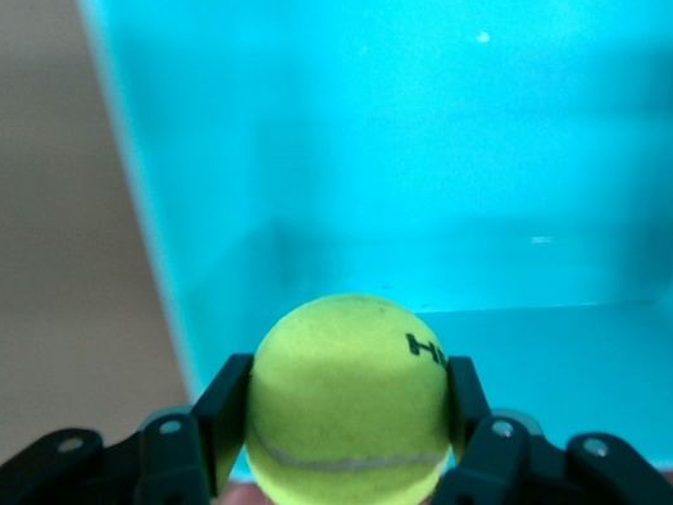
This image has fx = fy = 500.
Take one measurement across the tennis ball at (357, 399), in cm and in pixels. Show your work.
Actual size ≈ 5.5 cm
Opposite edges: (248, 399), (449, 399)
Apparent size = 449 - 248 = 201 px
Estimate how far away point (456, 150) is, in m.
0.258
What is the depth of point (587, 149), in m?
0.257
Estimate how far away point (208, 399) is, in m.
0.128
